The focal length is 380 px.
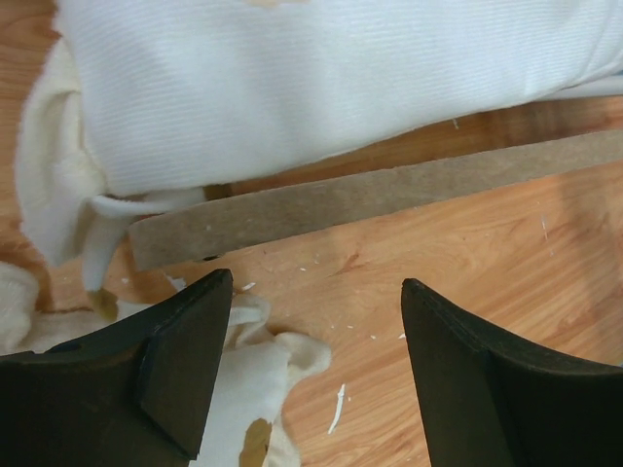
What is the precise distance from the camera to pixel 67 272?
198 millimetres

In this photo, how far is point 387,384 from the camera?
0.279m

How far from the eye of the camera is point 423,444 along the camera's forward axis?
29.0 cm

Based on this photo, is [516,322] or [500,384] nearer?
[500,384]

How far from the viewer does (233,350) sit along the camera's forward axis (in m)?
0.200

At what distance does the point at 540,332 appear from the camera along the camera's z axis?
0.352 m

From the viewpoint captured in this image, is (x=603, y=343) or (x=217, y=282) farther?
(x=603, y=343)

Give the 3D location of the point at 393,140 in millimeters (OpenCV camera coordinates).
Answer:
(58, -74, 292)

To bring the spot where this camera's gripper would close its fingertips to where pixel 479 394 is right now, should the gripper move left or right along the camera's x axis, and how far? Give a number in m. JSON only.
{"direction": "right", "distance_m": 0.034}

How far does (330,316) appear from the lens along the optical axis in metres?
0.262

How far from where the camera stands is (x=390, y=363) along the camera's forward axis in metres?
0.281

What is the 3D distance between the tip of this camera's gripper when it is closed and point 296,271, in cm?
10.5

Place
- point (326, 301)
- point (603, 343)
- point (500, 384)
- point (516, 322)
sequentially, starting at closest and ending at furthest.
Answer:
point (500, 384) < point (326, 301) < point (516, 322) < point (603, 343)

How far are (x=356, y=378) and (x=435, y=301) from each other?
0.174 metres

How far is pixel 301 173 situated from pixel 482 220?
0.172m

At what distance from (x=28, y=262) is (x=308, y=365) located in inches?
6.22

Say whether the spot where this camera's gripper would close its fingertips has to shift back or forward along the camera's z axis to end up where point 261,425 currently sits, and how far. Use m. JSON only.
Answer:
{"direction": "forward", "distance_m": 0.041}

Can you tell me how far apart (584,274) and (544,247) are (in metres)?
0.068

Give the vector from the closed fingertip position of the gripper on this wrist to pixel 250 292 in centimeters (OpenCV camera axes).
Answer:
(-4.1, 1.6, 9.0)

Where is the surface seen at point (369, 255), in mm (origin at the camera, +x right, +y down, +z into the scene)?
(38, 13, 278)

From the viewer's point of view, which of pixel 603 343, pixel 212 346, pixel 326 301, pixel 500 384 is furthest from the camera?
pixel 603 343

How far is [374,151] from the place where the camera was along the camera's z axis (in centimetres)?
28.3

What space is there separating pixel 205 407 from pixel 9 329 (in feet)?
0.358

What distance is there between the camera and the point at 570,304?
37.3 centimetres

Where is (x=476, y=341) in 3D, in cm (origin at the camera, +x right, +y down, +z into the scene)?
(3.6, 2.3, 8.4)

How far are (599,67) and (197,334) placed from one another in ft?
0.674

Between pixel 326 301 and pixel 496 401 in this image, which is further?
pixel 326 301
